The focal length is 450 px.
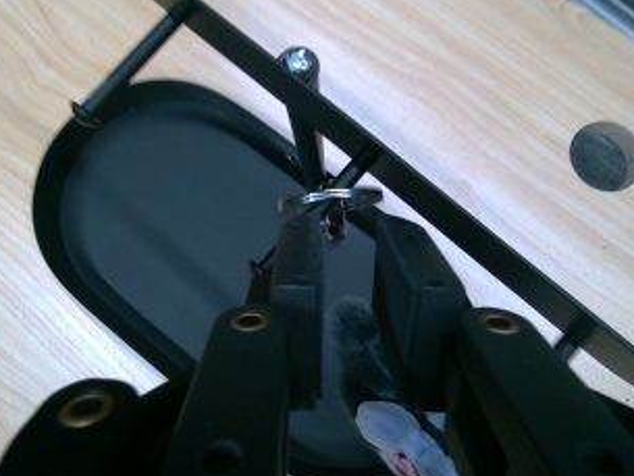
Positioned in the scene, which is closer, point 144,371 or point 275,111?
point 144,371

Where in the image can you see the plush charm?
(391, 429)

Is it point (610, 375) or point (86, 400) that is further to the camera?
point (610, 375)

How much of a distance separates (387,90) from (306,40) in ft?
0.23

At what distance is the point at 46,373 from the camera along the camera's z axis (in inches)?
11.34

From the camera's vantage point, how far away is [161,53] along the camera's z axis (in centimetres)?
32.2

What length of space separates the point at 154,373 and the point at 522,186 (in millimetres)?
272

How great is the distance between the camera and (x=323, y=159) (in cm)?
22.1

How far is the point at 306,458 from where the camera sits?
27.9 centimetres

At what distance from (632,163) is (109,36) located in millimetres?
380

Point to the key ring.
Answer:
(329,198)

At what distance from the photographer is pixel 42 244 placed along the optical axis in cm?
30.1

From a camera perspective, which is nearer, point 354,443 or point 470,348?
point 470,348

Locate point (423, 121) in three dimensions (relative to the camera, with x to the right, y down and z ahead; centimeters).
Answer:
(7.3, -8.1, 31.3)

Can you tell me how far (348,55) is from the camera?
321 mm

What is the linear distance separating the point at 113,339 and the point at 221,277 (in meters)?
0.08

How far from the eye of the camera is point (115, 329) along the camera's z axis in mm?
291

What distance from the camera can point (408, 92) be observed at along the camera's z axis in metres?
0.32

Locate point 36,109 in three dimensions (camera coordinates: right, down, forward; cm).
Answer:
(-20.0, -9.2, 31.7)
